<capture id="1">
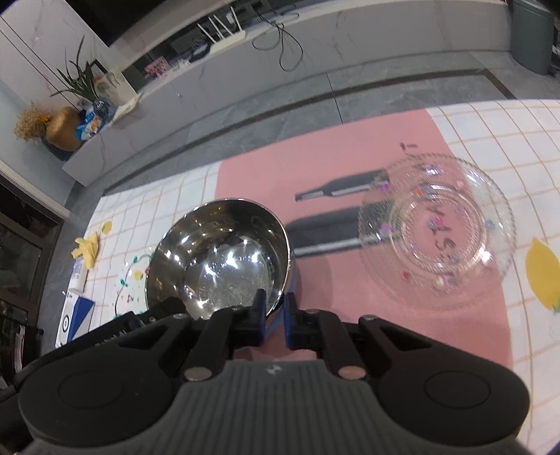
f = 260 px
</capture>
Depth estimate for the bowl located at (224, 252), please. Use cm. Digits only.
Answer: 20.0
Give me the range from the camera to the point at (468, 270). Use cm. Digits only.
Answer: 17.2
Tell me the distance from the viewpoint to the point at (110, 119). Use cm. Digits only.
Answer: 127.3
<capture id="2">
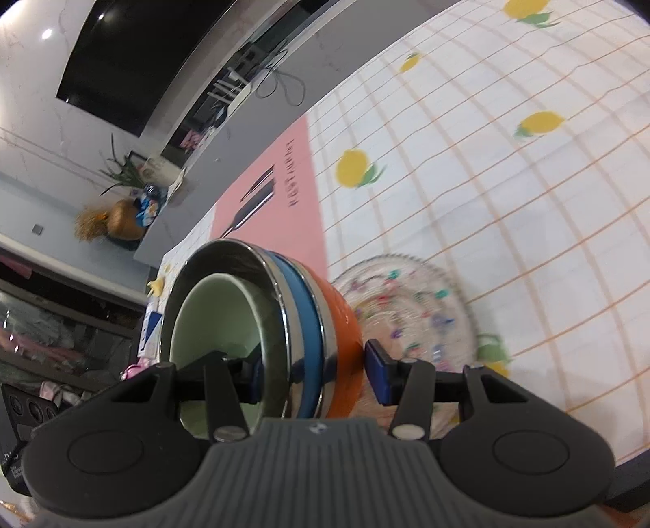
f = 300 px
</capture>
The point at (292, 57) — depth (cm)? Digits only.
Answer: 112.2
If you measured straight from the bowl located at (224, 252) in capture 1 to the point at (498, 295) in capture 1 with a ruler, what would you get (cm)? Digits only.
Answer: 22.8
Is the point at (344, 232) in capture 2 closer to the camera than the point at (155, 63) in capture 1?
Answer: yes
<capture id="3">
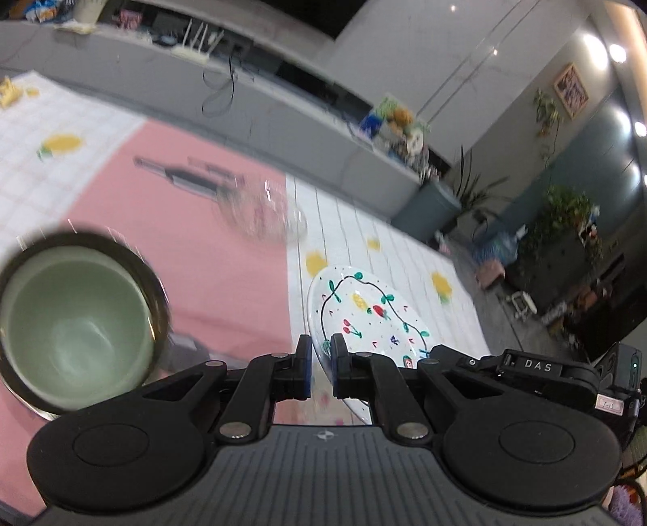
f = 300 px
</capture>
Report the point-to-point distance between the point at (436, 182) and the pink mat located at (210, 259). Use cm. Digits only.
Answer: 154.2
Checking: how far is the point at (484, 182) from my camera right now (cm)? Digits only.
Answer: 198.7
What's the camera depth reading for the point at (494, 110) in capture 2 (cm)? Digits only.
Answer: 22.1
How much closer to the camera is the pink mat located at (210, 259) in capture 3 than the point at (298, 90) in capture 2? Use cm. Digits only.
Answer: 94.4
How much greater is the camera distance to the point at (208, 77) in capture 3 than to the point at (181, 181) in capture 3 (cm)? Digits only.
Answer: 72.1
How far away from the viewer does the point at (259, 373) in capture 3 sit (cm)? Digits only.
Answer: 8.9
